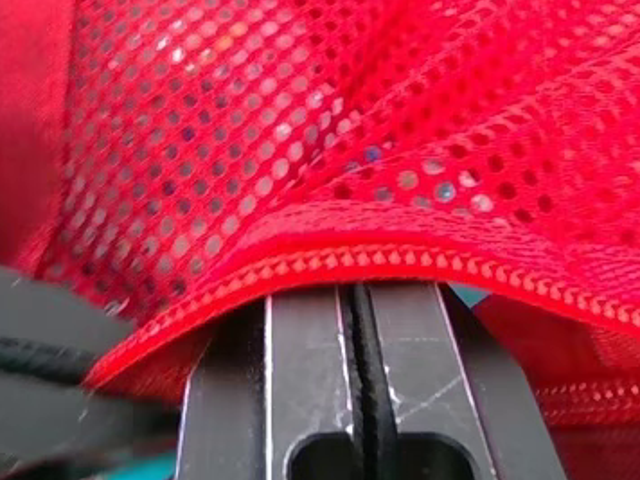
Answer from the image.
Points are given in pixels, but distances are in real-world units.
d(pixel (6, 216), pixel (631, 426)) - 3.9 inches
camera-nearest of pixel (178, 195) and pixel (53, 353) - pixel (53, 353)
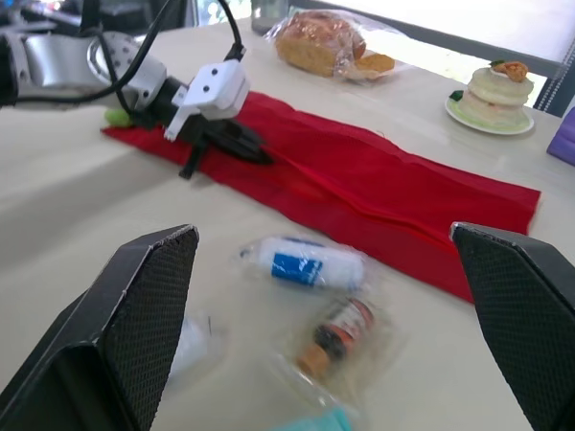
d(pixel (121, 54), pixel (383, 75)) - 15.8 inches
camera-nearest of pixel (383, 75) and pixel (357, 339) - pixel (357, 339)
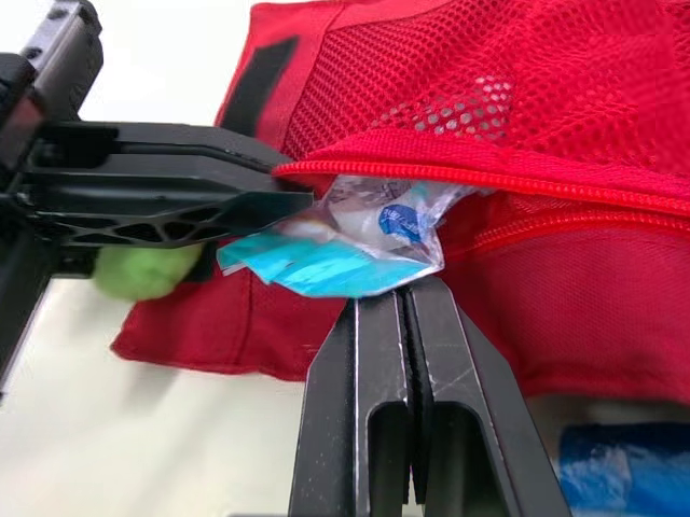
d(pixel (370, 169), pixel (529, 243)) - 1.6 inches
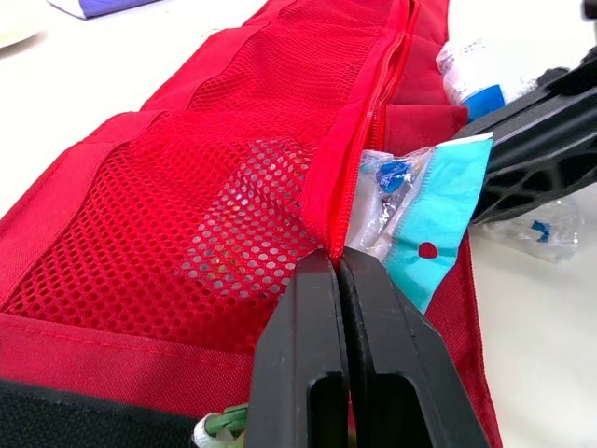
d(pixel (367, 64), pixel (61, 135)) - 6.5 inches
